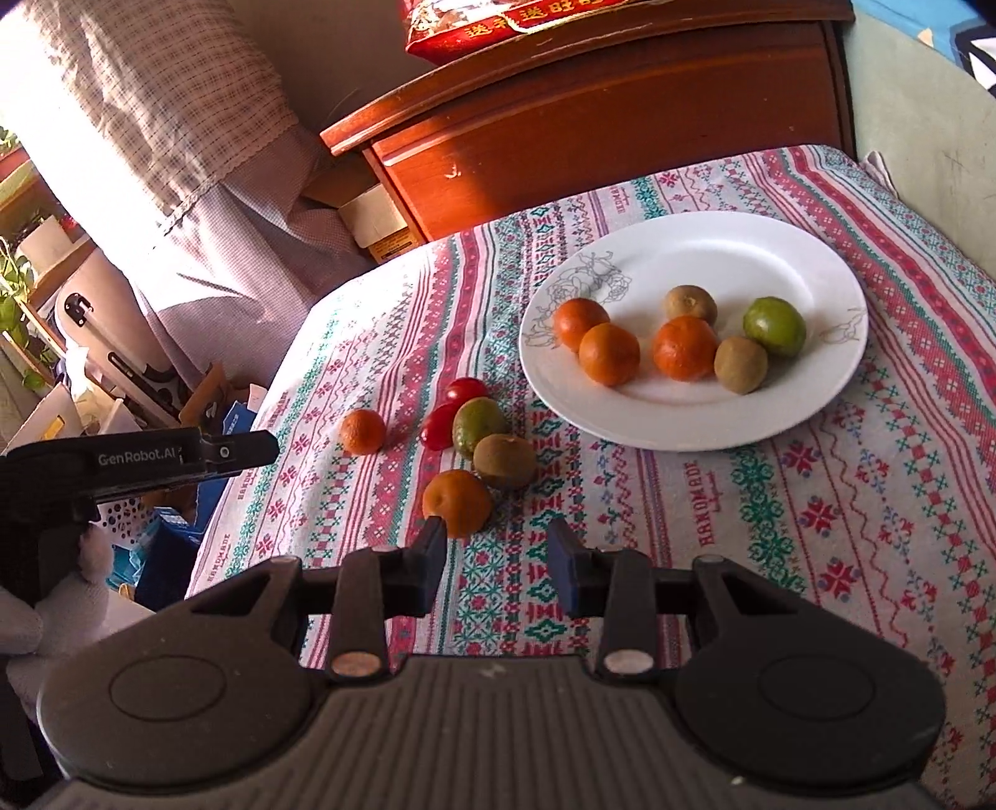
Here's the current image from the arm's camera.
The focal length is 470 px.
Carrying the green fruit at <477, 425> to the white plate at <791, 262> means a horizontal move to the right in the frame.
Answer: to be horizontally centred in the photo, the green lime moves left.
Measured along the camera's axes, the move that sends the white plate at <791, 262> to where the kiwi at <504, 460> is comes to 17.4 centimetres left, 11.3 centimetres down and 1.4 centimetres back.
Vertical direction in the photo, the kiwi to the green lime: up.
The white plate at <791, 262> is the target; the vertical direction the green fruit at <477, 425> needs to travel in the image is up.
